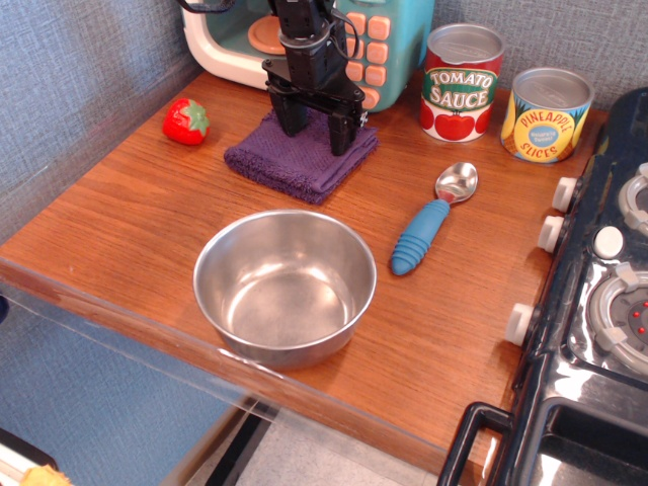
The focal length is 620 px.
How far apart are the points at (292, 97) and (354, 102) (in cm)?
6.9
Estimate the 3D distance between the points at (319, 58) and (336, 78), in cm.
2.9
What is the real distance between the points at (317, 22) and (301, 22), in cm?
1.2
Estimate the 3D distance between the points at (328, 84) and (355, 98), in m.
0.031
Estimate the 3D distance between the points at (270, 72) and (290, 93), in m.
0.024
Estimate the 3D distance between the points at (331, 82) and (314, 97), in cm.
2.5
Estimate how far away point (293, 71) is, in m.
0.499
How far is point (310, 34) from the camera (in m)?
0.463
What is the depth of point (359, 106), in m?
0.496
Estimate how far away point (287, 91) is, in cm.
53.5
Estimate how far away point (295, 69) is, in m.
0.496
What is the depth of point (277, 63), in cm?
52.9
